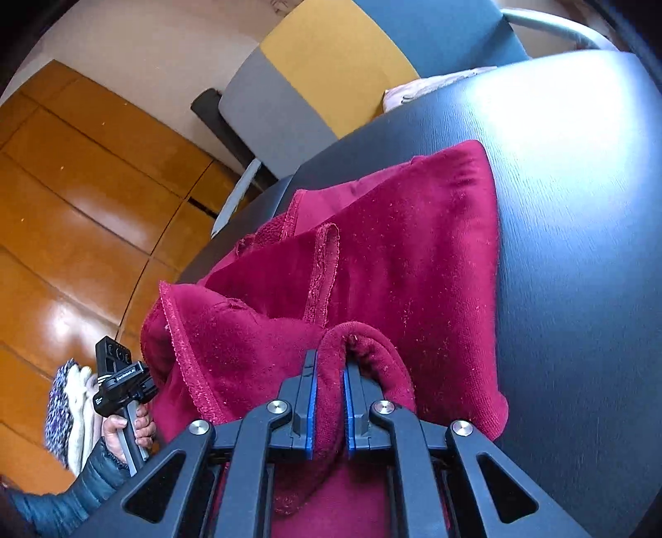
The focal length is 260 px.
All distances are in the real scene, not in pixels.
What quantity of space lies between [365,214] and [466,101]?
18.0 centimetres

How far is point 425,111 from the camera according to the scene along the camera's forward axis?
0.219m

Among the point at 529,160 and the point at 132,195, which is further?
the point at 132,195

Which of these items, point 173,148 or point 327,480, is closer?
point 327,480

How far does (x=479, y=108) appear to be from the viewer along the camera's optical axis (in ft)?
0.527

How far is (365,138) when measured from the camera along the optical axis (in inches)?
11.10

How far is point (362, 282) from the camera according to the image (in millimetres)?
154

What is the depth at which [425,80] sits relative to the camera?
19.94 inches

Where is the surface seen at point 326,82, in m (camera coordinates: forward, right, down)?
(0.627, -0.014, -0.669)

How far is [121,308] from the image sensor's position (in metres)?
0.886

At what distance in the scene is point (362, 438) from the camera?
0.223 feet

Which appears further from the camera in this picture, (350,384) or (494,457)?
(350,384)

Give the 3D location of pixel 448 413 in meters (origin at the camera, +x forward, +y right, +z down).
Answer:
(0.088, 0.049, 0.051)

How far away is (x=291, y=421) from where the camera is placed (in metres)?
0.075

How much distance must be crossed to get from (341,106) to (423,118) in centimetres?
63.9

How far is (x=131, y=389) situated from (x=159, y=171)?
1.319 m

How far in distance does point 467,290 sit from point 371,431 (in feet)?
0.233
